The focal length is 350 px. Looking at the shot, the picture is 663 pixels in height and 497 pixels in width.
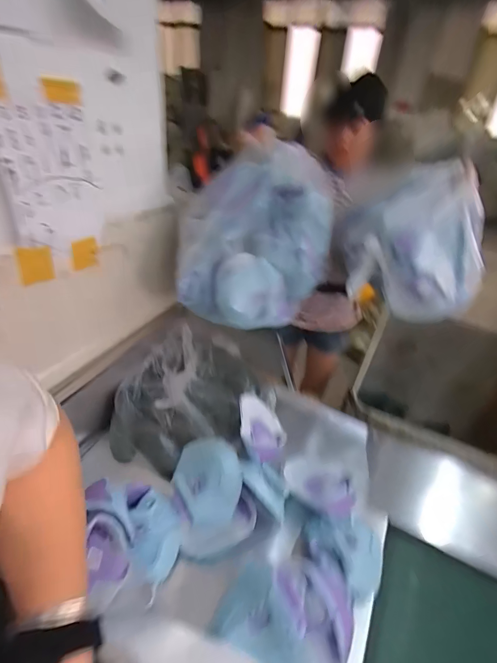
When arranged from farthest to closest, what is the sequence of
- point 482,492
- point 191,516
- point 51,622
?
point 482,492 > point 191,516 > point 51,622

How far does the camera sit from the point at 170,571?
0.614 metres

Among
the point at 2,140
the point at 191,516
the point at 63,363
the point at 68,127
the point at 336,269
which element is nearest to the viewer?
the point at 2,140

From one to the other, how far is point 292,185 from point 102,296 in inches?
18.80

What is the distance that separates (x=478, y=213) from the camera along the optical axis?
0.843m

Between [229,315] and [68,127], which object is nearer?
[68,127]

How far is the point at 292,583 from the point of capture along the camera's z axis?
55.0 cm

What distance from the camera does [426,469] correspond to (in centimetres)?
92.5

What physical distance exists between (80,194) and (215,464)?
0.562 meters

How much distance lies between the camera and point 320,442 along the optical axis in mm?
868

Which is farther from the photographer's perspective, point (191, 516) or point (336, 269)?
point (336, 269)

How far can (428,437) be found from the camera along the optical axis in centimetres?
93.8

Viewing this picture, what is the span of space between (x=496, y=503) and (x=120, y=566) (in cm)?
85.1

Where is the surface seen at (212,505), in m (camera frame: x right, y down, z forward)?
(-0.069, 0.329, 0.659)

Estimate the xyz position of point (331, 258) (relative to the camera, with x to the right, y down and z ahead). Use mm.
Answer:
(252, -222, 1058)

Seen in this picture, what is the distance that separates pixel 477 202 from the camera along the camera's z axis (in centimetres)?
84.1

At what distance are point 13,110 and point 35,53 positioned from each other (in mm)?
99

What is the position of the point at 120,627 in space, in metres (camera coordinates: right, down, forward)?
(-0.199, 0.462, 0.542)

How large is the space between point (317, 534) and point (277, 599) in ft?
0.530

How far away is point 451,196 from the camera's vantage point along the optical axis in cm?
78.6

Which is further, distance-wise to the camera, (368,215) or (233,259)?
(368,215)

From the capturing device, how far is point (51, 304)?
684 mm

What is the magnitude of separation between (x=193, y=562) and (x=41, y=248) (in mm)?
615
